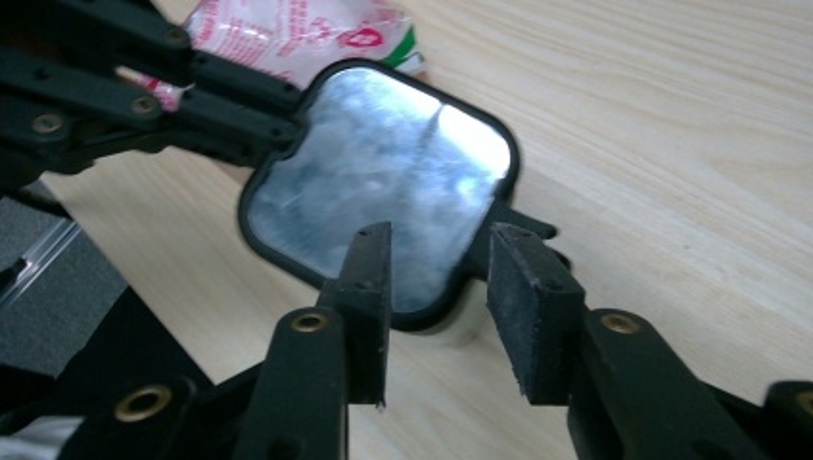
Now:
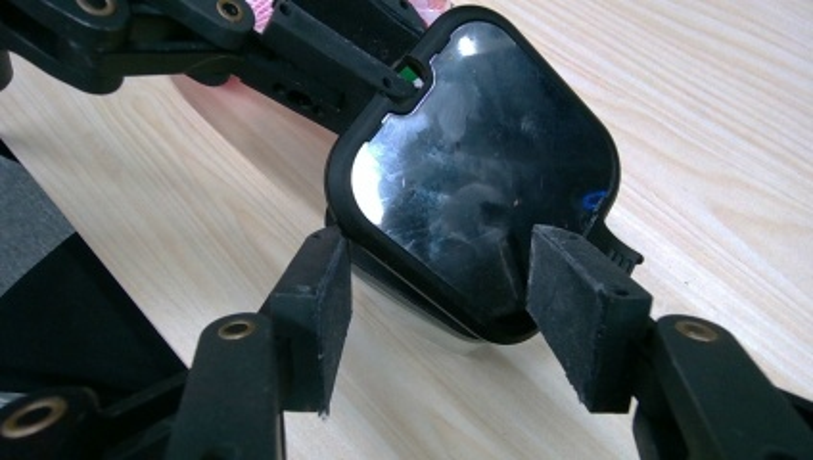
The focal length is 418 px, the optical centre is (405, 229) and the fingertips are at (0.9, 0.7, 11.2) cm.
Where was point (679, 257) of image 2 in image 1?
[677, 221]
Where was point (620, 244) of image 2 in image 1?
[531, 221]
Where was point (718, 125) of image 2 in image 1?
[711, 71]
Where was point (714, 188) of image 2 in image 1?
[712, 140]
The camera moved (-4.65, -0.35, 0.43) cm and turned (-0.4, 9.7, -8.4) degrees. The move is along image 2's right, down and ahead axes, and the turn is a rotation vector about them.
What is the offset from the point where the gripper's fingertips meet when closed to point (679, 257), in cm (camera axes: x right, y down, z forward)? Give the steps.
Match in image 1: (677, 221)
Lens distortion: small
With the camera's turn undone = (677, 221) rotated by (0.4, -9.7, 8.4) degrees = (584, 250)
Shift in x = 584 - 679 = -95 px
Pixels from centre = 584 - 405 = 179 px
Depth = (focal length × move right - pixels from centre × move ahead) / shift = (418 × (-4.65) - 179 × 0.43) / (-95) = (-1943.7 - 76.97) / (-95) = -2020.67 / (-95) = 21.3 cm
Right of the camera ≈ 14.1 cm
Down from the camera ≈ 1.5 cm
Offset = (right, down, depth) - fingertips = (14.1, 1.5, 21.3) - (0.9, 0.7, 11.2) = (13.2, 0.8, 10.1) cm
Would closing now pinch that exact spot? no
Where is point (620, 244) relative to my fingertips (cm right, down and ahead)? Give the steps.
Match in image 1: (531, 221)
Lens distortion: small
With the camera's turn undone = (531, 221) rotated by (0.4, -9.7, 8.4) degrees = (457, 231)
Shift in x = 457 - 620 = -163 px
Pixels from centre = 457 - 405 = 52 px
Depth = (focal length × move right - pixels from centre × move ahead) / shift = (418 × (-4.65) - 52 × 0.43) / (-163) = (-1943.7 - 22.36) / (-163) = -1966.06 / (-163) = 12.1 cm
Right of the camera = (x - centre x) × depth / focal length = (620 - 405) × 12.1 / 418 = 6.2 cm
Down from the camera = (y - centre y) × depth / focal length = (244 - 229) × 12.1 / 418 = 0.4 cm
Offset = (right, down, depth) - fingertips = (6.2, 0.4, 12.1) - (0.9, 0.7, 11.2) = (5.3, -0.3, 0.9) cm
Would closing now pinch that exact spot? no
